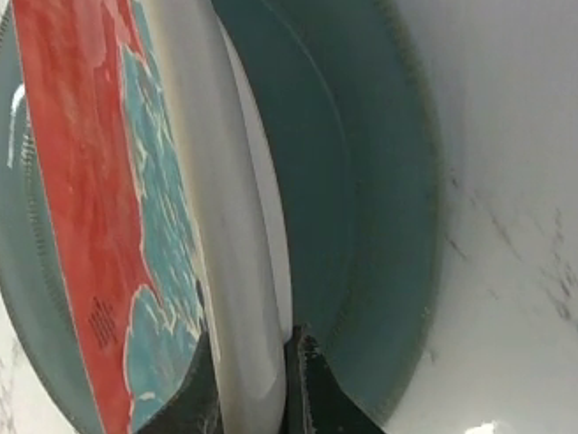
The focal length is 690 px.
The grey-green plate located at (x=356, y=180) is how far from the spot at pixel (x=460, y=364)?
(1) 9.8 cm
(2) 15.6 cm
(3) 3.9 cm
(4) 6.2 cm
4
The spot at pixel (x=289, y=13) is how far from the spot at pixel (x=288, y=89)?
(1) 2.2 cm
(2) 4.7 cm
1
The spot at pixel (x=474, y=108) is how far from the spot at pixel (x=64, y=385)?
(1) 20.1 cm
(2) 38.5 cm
1
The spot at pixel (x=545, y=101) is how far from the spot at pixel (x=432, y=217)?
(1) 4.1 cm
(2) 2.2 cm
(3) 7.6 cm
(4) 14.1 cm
1
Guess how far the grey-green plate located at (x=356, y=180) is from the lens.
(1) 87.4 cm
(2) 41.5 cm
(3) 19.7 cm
3
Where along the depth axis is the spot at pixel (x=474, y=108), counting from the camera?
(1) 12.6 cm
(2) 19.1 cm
2
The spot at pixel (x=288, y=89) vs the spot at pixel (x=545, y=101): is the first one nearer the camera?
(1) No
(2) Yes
1
